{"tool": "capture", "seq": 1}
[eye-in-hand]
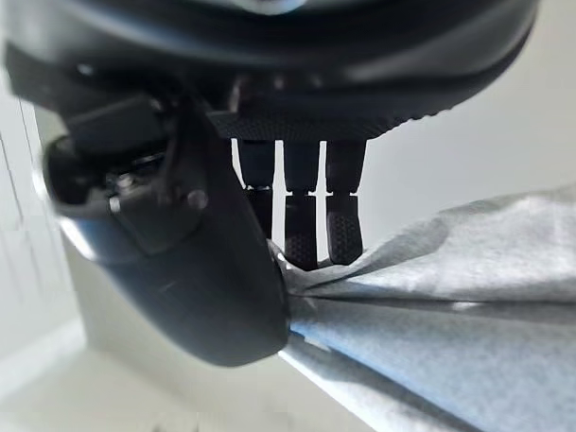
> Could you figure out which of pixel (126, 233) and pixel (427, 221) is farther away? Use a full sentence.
Between pixel (126, 233) and pixel (427, 221), the more distant from the lens is pixel (427, 221).
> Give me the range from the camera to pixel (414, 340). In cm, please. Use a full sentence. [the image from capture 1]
The camera sees pixel (414, 340) at a depth of 7.1 cm.
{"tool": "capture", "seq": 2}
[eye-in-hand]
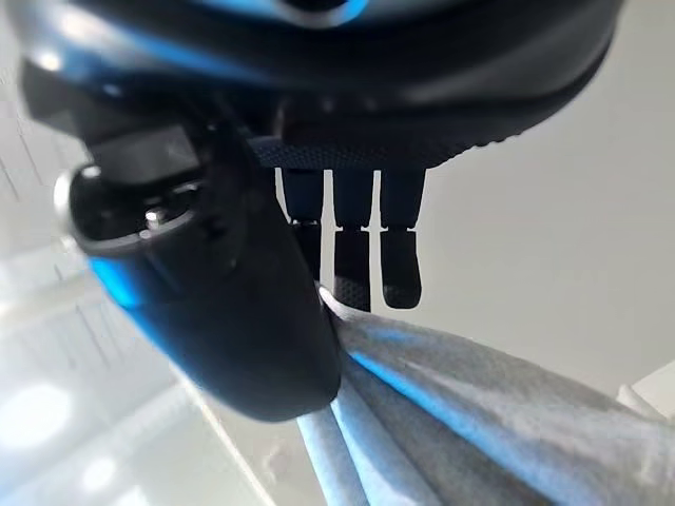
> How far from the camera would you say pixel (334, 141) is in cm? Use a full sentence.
Pixel (334, 141) appears at a camera distance of 6.2 cm.
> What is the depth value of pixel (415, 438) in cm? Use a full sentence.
Pixel (415, 438) is at a depth of 7.8 cm.
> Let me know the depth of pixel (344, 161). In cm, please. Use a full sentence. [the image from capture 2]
Judging by eye, pixel (344, 161) is 7.5 cm from the camera.
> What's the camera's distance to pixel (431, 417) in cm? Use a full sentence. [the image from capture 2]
The distance from the camera to pixel (431, 417) is 7.8 cm.
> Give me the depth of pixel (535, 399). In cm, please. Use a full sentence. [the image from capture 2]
Pixel (535, 399) has a depth from the camera of 7.4 cm.
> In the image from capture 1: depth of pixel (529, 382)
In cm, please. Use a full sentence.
Along the camera's viewing axis, pixel (529, 382) is 6.0 cm out.
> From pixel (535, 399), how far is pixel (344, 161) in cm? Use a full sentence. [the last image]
Taking depth into account, pixel (535, 399) and pixel (344, 161) are 7.1 cm apart.
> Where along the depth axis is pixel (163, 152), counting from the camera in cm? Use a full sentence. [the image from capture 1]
Relative to the camera, pixel (163, 152) sits at a depth of 5.5 cm.
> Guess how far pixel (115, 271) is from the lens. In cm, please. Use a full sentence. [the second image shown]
The estimated depth of pixel (115, 271) from the camera is 5.5 cm.
